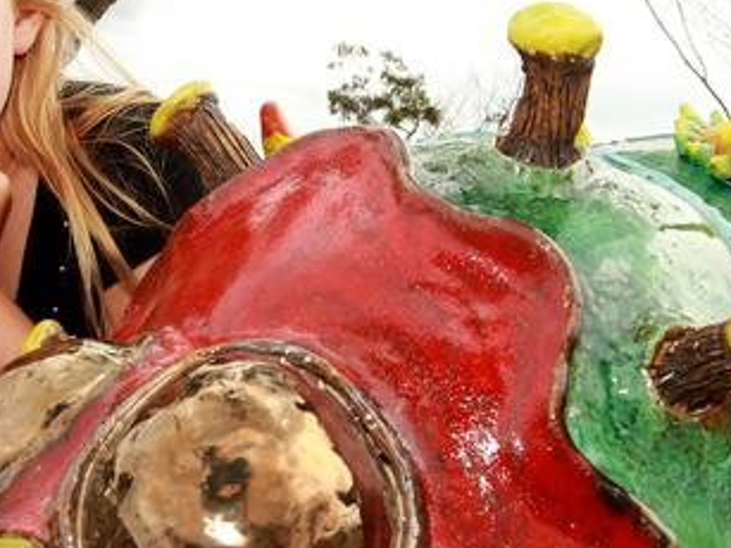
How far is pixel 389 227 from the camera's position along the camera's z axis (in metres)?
1.41

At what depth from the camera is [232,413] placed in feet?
3.71

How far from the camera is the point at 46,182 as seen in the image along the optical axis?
7.63 ft

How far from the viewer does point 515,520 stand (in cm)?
126

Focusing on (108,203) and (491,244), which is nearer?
(491,244)

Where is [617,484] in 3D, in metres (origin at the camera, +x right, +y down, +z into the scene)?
(0.24, 0.20, 1.30)

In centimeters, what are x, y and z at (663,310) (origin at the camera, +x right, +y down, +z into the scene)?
(30, 4, 140)

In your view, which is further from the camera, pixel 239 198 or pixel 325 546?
pixel 239 198

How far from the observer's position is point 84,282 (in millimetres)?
2297

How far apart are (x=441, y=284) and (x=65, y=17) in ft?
4.27

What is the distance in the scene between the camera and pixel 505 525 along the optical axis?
126cm

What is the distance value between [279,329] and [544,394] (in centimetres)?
26

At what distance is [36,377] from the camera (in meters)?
1.28

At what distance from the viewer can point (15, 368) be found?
4.29ft

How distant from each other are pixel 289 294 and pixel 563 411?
0.29m

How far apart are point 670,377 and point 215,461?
0.48 metres

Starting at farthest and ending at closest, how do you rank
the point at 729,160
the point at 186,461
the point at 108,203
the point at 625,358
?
1. the point at 108,203
2. the point at 729,160
3. the point at 625,358
4. the point at 186,461

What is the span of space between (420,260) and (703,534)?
1.27 feet

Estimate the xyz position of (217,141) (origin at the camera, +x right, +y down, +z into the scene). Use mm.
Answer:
(-181, -162, 1680)

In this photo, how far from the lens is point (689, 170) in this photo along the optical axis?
1.94m

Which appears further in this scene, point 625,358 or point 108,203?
point 108,203

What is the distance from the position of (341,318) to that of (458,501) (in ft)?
0.71

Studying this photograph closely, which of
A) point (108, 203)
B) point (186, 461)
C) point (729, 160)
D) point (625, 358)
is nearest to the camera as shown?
point (186, 461)
